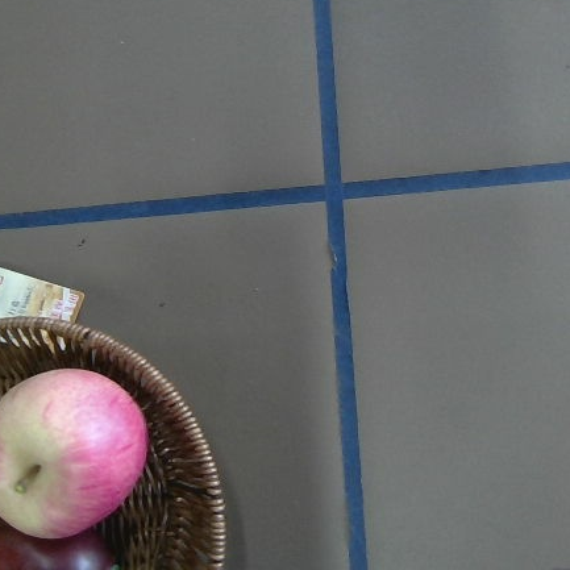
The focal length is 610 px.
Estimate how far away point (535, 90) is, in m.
0.35
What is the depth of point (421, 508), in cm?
35.0
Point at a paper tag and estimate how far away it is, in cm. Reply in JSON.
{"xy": [3, 292], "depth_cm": 37.6}
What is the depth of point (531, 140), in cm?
35.2
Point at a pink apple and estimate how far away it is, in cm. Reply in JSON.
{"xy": [61, 445], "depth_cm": 28.6}
